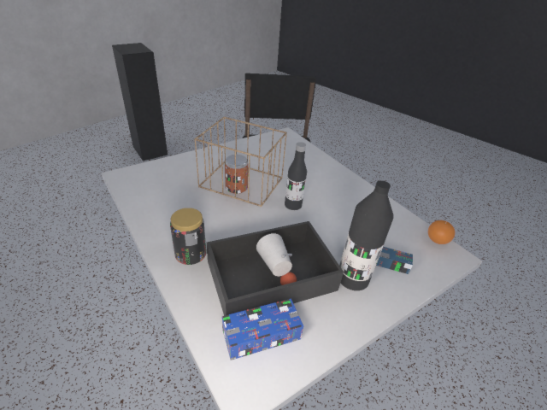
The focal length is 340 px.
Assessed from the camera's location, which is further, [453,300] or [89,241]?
[89,241]

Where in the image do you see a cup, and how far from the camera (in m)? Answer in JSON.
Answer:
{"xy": [273, 254], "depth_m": 0.862}

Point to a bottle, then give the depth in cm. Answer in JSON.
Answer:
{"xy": [297, 179], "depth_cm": 107.6}

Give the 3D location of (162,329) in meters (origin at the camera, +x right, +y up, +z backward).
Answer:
(-0.522, -0.587, -1.627)

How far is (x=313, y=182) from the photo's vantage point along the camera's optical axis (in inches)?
50.82

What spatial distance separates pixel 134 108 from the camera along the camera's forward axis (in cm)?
248.5

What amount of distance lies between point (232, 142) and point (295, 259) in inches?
27.98

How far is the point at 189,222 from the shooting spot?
865 mm

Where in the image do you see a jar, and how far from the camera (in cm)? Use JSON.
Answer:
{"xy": [188, 236], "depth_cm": 86.5}

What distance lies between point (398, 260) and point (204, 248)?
0.53 metres

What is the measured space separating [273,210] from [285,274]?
0.31 m

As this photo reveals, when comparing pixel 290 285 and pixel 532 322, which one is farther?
pixel 532 322

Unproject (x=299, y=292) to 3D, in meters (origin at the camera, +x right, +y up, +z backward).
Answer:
(0.064, -0.214, -0.841)

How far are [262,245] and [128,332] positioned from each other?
1.08 metres

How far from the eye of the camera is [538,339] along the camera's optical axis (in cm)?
172.0

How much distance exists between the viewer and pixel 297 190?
1.10 meters

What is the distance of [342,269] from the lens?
2.945 ft

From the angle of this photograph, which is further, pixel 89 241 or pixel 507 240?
pixel 507 240

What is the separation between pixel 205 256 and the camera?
3.163 ft

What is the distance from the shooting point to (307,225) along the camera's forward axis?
3.271ft
